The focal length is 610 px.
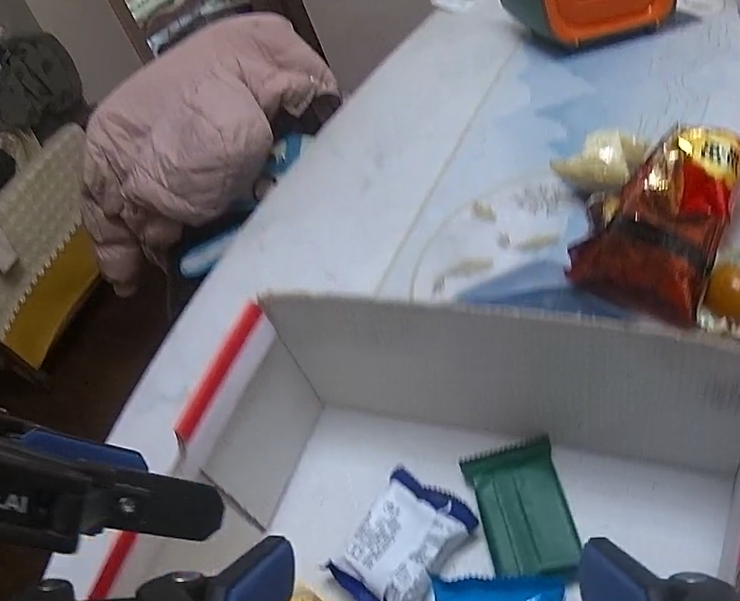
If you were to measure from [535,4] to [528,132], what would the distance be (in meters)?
0.193

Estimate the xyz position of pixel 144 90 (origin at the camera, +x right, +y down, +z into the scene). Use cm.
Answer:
(-46.7, -44.5, 115.8)

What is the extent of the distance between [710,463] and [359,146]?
0.497 meters

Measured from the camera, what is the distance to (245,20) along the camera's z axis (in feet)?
3.844

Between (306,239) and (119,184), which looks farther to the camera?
(119,184)

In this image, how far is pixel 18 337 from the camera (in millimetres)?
1706

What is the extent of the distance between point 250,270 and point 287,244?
43 mm

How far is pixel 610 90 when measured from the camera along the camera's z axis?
1.971 feet

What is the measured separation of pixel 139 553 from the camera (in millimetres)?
278

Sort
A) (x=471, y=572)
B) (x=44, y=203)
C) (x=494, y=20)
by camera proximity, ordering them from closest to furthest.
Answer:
1. (x=471, y=572)
2. (x=494, y=20)
3. (x=44, y=203)

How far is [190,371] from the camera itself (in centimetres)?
50.4

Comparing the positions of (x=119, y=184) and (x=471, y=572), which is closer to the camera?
(x=471, y=572)

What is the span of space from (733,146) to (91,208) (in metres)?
1.230

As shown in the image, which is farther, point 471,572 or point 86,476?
point 471,572

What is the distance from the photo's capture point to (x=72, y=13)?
72.20 inches

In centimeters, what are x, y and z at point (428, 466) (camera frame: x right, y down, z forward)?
(3.5, 10.1, 36.3)

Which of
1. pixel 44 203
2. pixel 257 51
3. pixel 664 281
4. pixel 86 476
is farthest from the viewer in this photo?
pixel 44 203

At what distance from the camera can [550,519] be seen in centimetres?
30.1

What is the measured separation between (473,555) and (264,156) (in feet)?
3.132

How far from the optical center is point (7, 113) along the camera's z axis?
1725 mm

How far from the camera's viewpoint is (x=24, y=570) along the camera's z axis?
4.302ft

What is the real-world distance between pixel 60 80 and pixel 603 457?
2087mm

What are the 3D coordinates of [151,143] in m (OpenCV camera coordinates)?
(-0.435, -0.322, 1.143)
